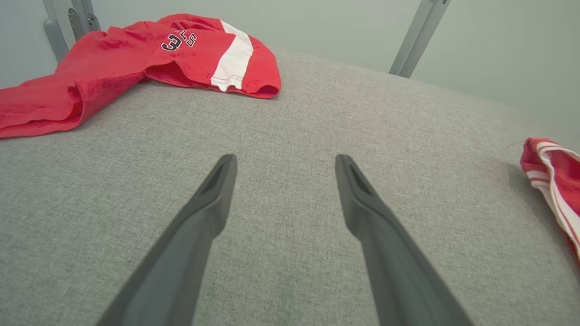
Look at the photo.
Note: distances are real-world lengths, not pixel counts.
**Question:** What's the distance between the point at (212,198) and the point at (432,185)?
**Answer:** 8 in

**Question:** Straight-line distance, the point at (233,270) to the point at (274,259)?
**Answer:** 1 in

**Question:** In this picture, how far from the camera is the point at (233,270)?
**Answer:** 6 in

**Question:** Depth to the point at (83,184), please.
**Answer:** 7 in

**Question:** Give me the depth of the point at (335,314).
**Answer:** 6 in

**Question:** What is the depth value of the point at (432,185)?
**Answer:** 9 in

